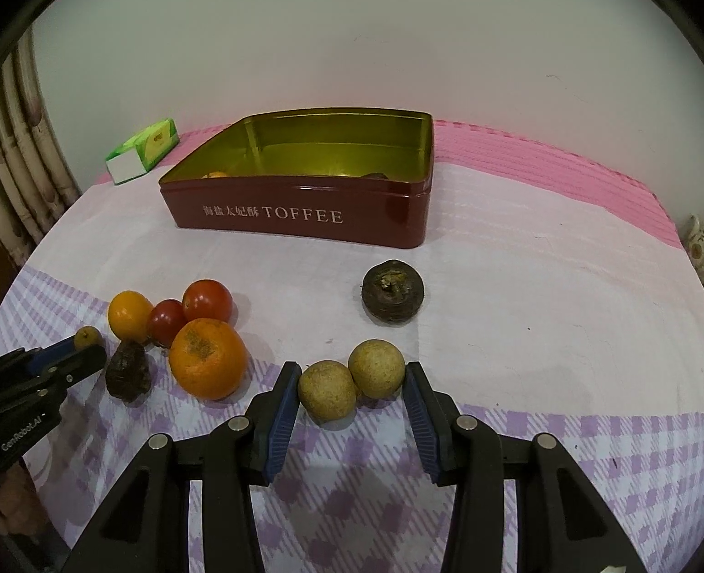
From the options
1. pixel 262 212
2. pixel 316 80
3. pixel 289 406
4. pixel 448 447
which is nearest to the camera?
pixel 448 447

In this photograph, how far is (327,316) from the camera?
0.16 meters

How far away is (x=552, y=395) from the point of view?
11.4 centimetres

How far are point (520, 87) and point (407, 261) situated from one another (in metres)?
0.36

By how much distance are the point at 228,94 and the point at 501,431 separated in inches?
23.44

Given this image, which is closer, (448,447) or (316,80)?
(448,447)

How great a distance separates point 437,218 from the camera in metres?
0.21

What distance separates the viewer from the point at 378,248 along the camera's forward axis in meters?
0.19

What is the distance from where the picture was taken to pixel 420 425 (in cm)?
8.7

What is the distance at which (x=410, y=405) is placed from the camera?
10.3 cm

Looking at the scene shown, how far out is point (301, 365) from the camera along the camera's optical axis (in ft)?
0.45

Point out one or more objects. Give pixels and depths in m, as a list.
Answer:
- green box (143, 149): 0.334 m
- red toffee tin (299, 214): 0.187 m
- dark round fruit (392, 292): 0.142 m
- checked tablecloth (559, 284): 0.161 m

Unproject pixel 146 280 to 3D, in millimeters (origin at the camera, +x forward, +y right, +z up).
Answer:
(187, -170, 6)

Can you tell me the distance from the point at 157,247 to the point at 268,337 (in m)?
0.16

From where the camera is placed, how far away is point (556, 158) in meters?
0.29

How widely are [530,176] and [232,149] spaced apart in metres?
0.36

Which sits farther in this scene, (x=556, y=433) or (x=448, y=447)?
(x=556, y=433)

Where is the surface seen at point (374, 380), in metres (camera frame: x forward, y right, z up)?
(0.105, 0.009, -0.036)
